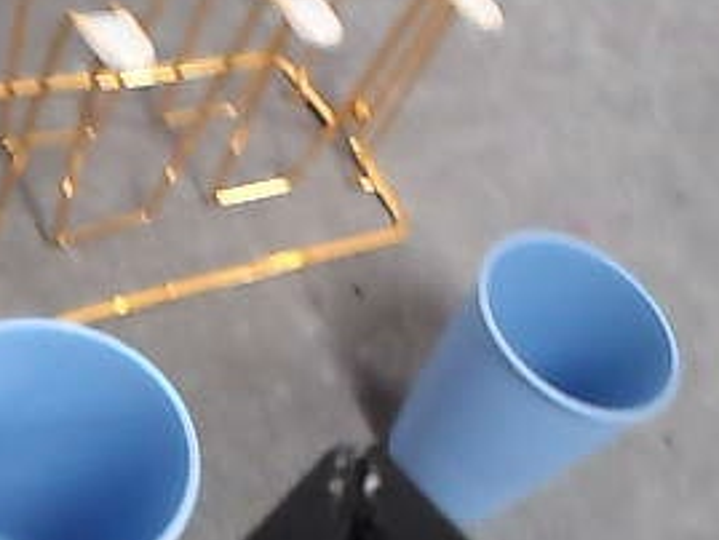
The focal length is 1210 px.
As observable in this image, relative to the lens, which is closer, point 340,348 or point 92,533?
point 92,533

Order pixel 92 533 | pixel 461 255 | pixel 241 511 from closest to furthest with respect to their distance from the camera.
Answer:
pixel 92 533 → pixel 241 511 → pixel 461 255

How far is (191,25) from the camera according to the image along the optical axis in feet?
2.031

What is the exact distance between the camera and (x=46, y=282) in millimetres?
491

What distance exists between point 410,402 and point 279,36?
0.666 ft

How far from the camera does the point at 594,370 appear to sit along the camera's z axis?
1.592ft

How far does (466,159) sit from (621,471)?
0.626 ft

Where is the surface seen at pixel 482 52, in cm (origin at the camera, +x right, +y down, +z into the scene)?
(7.4, -13.1, 72.5)

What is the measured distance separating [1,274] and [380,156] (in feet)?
0.718

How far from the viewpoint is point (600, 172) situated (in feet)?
2.290

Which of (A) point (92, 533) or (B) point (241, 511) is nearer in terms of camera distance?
(A) point (92, 533)

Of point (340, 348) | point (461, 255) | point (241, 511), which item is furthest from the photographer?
point (461, 255)

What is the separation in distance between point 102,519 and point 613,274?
0.216m

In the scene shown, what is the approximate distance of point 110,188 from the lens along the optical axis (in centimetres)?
53.5

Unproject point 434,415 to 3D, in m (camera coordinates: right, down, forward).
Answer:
(0.029, 0.057, 0.476)

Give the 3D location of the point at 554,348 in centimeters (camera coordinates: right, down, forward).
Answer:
(7.9, 3.2, 49.5)

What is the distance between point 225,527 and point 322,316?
4.64 inches

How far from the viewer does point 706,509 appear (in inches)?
22.21

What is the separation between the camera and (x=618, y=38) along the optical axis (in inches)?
31.49

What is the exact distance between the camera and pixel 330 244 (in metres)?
0.572

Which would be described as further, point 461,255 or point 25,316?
point 461,255

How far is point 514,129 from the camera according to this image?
2.262 feet

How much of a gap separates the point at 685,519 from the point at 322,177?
0.234 meters
